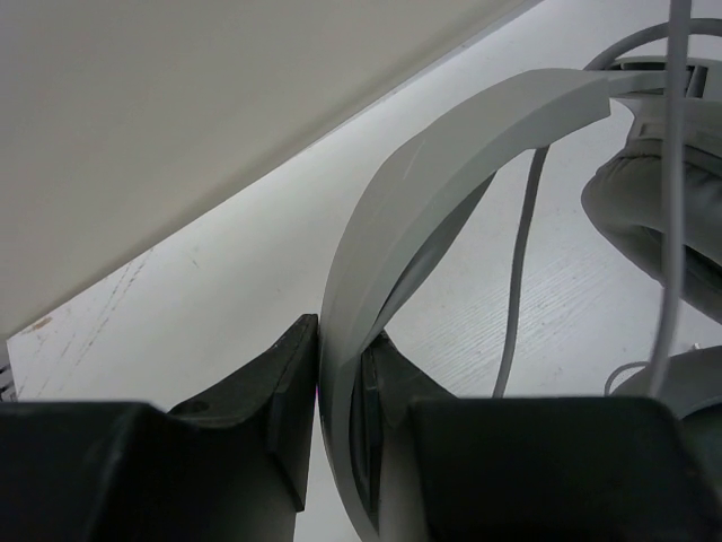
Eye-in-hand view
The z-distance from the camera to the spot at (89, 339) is 0.586 metres.
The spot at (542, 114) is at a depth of 0.096 metres.
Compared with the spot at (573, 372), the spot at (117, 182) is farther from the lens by 0.076 metres.
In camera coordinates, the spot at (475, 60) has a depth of 0.644 metres.
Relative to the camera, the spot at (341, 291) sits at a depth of 0.113 metres.
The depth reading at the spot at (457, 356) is 0.485 metres.
